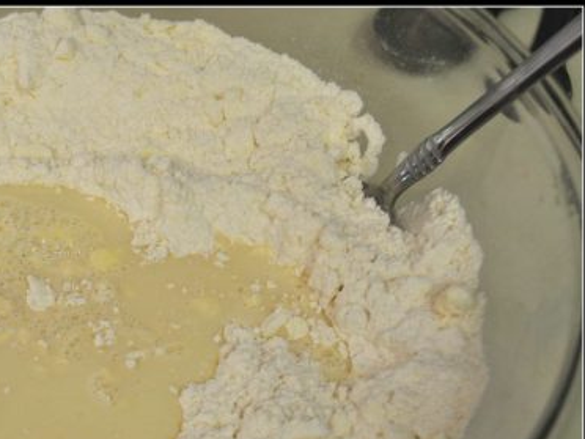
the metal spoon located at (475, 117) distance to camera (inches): 15.1
